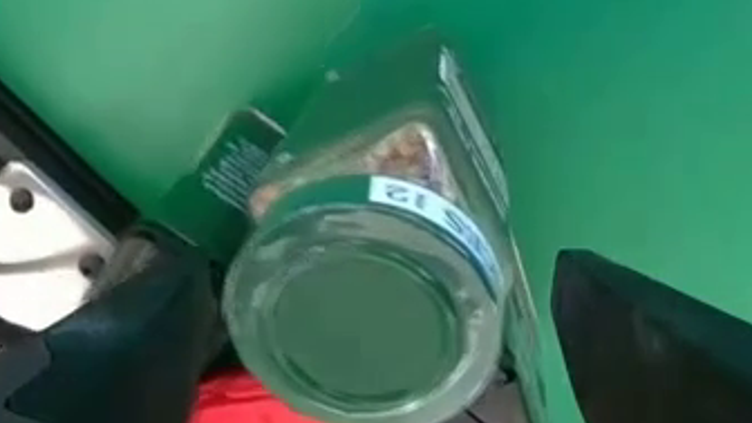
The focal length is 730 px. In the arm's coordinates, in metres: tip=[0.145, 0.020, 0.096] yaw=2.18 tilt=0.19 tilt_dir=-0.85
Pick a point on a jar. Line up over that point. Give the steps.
Jar: at (372, 278)
Where the gripper would land: (365, 266)
Offset right in the image ~ 0.001 m
Offset up in the image ~ -0.002 m
Image right, in the arm's axes = (cos(yaw), sin(yaw)) = (cos(2.18), sin(2.18)) = (-0.572, 0.820)
Image up, in the arm's axes = (-sin(yaw), cos(yaw)) = (-0.820, -0.572)
Move = offset right * image right + offset up * image up = 0.001 * (-0.572, 0.820) + (-0.002) * (-0.820, -0.572) = (0.001, 0.002) m
Target = tip + move = (0.145, 0.020) + (0.001, 0.002) = (0.146, 0.022) m
Length of the move = sqrt(0.001**2 + 0.002**2) = 0.002 m
Lined up to begin with (within 0.02 m)? 0.002 < 0.02, so yes
